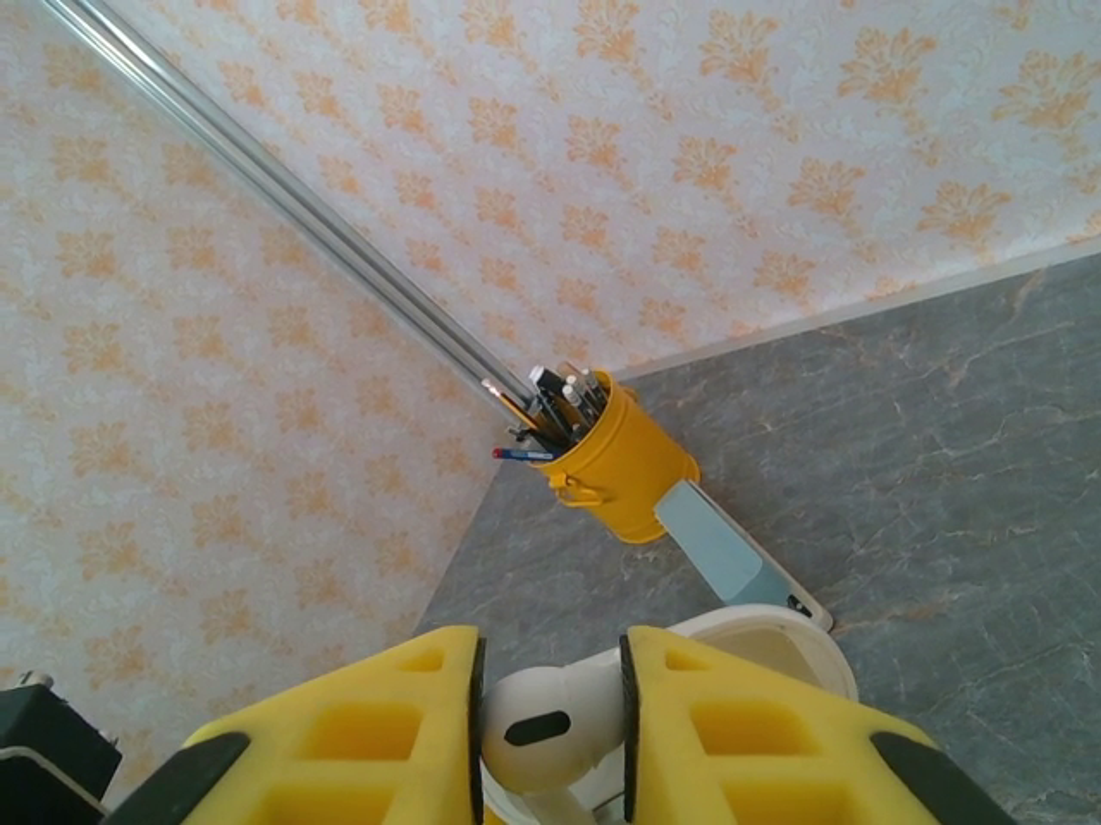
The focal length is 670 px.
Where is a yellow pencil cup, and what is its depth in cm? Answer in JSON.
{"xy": [625, 464], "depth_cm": 49.9}
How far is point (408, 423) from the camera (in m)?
0.828
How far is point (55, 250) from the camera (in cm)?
62.2
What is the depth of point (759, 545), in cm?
44.8
